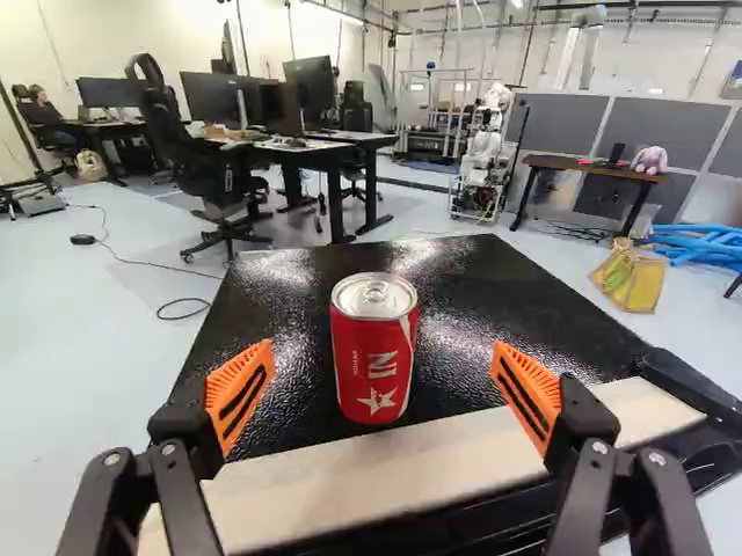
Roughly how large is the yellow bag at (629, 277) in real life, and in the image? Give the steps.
Actual size ≈ 33.5 cm
Opposite edges: (614, 304), (644, 255)
Apparent size = √((644 - 614)² + (304 - 255)²) = 57 px
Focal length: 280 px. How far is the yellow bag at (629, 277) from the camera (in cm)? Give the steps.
Depth = focal length × actual size / apparent size = 280 × 33.5 / 57 = 164.6 cm
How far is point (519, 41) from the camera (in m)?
5.52
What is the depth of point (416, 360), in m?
0.27
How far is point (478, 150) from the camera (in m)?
2.62
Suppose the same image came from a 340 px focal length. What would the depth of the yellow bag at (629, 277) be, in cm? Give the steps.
Depth = focal length × actual size / apparent size = 340 × 33.5 / 57 = 199.8 cm
